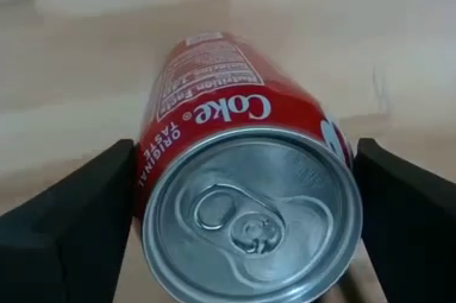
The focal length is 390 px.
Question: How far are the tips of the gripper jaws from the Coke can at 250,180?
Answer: 17 mm

